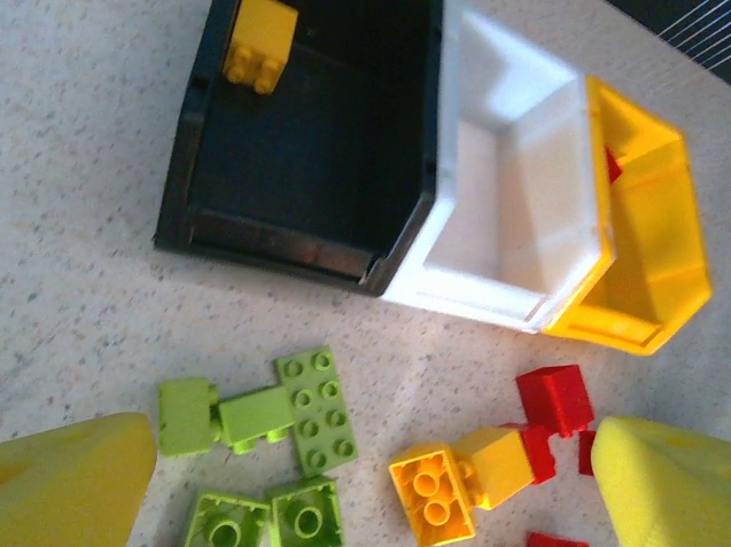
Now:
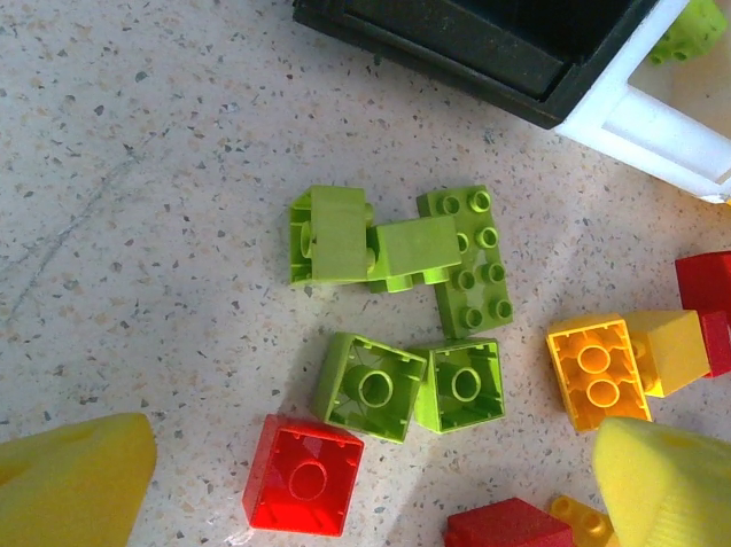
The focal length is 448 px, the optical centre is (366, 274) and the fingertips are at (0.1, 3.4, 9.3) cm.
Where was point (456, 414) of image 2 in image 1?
out of view
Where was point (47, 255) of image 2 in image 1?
out of view
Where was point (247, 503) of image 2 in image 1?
out of view
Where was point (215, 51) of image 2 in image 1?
[96, 268]
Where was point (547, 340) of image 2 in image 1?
[389, 469]
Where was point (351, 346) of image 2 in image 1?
[203, 503]
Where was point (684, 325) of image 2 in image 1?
[504, 444]
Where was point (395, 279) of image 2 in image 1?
[240, 443]
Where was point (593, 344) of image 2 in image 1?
[425, 471]
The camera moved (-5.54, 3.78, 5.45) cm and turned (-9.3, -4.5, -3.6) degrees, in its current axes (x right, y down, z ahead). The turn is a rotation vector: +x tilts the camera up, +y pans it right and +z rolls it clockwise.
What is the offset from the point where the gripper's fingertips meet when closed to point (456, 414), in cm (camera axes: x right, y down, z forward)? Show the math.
Match in image 1: out of view, so can't triangulate
Depth by eye ≈ 17.5 cm
Right of the camera = (x - centre x) × depth / focal length = (456 - 366) × 17.5 / 448 = 3.5 cm
Down from the camera = (y - centre y) × depth / focal length = (414 - 274) × 17.5 / 448 = 5.5 cm
Offset = (right, down, depth) - fingertips = (3.5, 5.5, 17.5) - (0.1, 3.4, 9.3) = (3.4, 2.1, 8.2) cm
Would the fingertips close on that exact spot? no
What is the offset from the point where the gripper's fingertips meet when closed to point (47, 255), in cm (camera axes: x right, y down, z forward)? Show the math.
Match in image 1: out of view, so can't triangulate
Depth by eye ≈ 14.1 cm
Right of the camera ≈ -10.2 cm
Down from the camera ≈ -0.6 cm
Offset = (right, down, depth) - fingertips = (-10.2, -0.6, 14.1) - (0.1, 3.4, 9.3) = (-10.3, -4.0, 4.8) cm
Would the fingertips close on that exact spot? no
